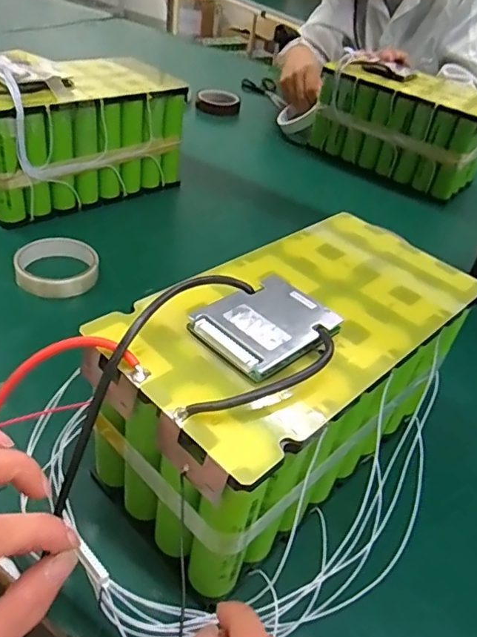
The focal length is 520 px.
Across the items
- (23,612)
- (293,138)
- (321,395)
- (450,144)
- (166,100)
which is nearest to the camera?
(23,612)

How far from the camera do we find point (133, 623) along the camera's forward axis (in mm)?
293

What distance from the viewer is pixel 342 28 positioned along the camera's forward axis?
1.206 meters

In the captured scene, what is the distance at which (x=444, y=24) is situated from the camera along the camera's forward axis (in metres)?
1.071

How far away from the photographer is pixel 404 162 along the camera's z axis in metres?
0.857

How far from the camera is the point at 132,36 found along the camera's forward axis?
1436 mm

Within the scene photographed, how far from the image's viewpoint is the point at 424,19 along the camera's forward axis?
3.644 ft

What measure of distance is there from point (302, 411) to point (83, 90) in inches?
20.95

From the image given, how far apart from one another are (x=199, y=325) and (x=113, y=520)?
6.48 inches

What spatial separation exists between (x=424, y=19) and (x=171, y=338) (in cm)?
109.9

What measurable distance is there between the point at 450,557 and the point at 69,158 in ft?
1.882

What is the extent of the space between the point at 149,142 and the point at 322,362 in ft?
1.679

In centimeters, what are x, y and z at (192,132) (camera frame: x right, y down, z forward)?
(-9.2, -36.7, 103.6)

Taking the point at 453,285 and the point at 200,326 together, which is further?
the point at 453,285

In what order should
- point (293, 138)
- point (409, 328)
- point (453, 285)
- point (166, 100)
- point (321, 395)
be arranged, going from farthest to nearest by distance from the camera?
point (293, 138) > point (166, 100) > point (453, 285) > point (409, 328) > point (321, 395)

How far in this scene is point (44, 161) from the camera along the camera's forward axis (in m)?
0.613

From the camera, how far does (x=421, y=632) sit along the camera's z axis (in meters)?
0.338

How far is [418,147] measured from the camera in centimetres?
83.0

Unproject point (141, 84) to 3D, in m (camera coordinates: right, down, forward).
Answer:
(-0.127, -0.303, 0.679)

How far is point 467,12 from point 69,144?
33.85 inches

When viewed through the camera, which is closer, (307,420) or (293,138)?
(307,420)

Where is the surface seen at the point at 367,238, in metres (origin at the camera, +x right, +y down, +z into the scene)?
(0.108, -0.067, 0.441)

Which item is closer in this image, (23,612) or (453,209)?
(23,612)
